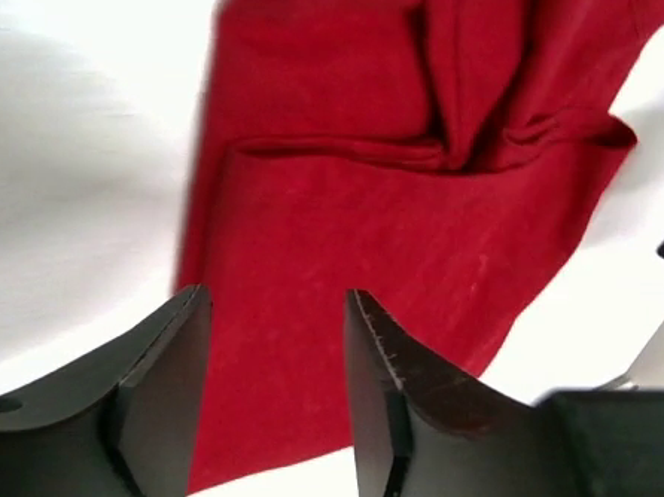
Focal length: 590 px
Question: I'd like to know the distance between point <390, 125> and point <642, 52>. In m, please. Format: JSON
Answer: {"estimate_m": 0.17}

Question: Does point <390, 125> appear closer to the camera than point <642, 52> in this picture? Format: JSON
Answer: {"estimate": true}

Question: How far away from the viewer does point <343, 26> sit? In m, please. Format: JSON
Answer: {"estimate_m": 0.19}

Question: What's the depth of point <605, 363> in this frame? In m, please. Format: JSON
Answer: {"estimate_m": 0.65}

Question: How far does the camera sit from point <545, 107>? In m, please. Format: JSON
Answer: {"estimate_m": 0.28}

Question: I'm trying to tell which is farther from the camera, point <556, 112> or point <213, 237>. Format: JSON
Answer: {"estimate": "point <556, 112>"}

Question: Measure the straight-line distance from point <213, 237> to point <556, 112>. In m, please. Format: JSON
Answer: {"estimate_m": 0.18}

